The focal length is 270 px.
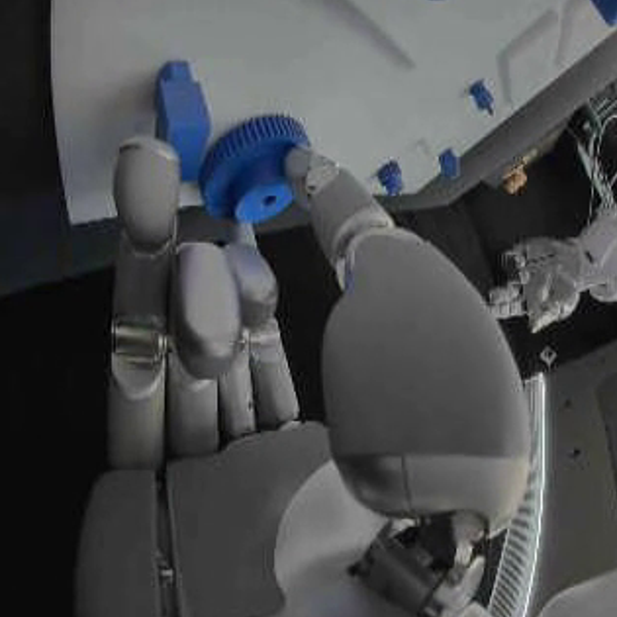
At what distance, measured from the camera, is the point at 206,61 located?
65mm

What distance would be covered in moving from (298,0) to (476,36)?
0.366 ft

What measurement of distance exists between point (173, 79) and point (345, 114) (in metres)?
0.096

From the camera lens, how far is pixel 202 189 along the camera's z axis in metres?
0.114

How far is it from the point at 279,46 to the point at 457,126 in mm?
208

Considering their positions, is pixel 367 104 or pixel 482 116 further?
pixel 482 116

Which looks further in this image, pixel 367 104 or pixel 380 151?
pixel 380 151

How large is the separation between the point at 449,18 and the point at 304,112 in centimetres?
7.9

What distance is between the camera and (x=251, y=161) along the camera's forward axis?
4.31 inches

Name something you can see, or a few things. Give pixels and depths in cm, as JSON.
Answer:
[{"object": "small blue block", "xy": [181, 108], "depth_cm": 5.5}, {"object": "blue gear", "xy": [253, 167], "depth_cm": 11.1}]

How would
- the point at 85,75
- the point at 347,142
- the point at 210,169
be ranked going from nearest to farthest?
the point at 85,75
the point at 210,169
the point at 347,142

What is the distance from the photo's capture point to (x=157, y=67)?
58mm

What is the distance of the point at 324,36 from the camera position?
0.248ft

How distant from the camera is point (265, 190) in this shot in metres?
0.116

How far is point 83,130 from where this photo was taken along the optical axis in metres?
0.060

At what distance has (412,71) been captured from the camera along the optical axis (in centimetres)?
11.2

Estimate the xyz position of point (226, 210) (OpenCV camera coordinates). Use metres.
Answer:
(-0.044, -0.041, 0.132)

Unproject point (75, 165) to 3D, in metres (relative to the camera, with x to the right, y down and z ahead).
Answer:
(-0.087, -0.040, 0.068)
